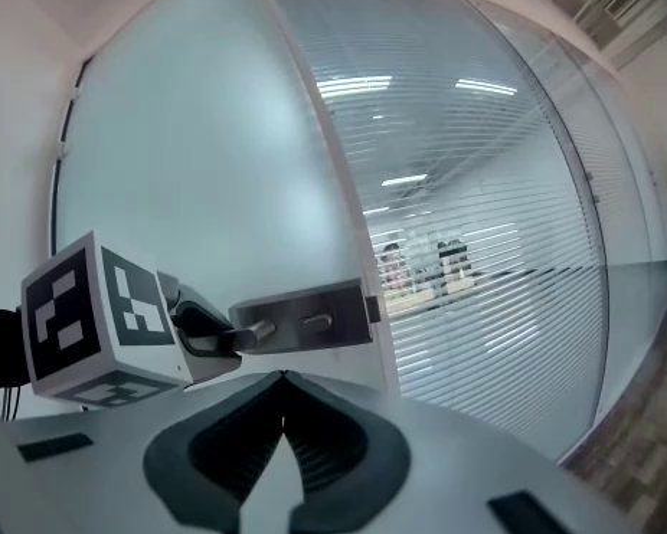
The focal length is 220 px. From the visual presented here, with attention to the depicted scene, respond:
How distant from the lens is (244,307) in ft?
0.86

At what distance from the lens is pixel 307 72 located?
19.41 inches

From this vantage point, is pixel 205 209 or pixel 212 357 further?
pixel 205 209

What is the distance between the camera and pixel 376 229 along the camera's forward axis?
18.89 inches

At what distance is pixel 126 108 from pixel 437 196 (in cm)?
100.0

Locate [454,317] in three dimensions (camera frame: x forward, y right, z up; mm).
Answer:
(507, 294, -119)

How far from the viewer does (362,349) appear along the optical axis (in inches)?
18.53

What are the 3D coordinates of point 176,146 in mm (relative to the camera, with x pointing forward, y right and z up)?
(433, -402, 329)

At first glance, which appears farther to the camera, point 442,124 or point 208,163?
point 442,124

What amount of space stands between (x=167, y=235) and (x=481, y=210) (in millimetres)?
811

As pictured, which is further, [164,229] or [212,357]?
[164,229]

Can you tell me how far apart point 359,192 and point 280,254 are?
0.740 feet

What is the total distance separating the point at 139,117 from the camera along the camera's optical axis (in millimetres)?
420

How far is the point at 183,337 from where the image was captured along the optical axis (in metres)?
0.16

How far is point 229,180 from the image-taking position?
1.477 feet

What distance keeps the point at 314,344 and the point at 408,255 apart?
33.9 centimetres

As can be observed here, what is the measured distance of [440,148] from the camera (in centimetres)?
54.7

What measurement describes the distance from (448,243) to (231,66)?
80.2cm

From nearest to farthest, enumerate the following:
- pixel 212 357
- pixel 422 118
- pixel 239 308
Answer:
pixel 212 357 → pixel 239 308 → pixel 422 118

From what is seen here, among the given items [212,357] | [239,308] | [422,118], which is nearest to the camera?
[212,357]

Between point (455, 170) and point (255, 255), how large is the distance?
0.57 m

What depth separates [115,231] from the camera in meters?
0.39

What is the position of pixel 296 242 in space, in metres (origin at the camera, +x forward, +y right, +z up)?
(0.464, -0.080, 0.053)
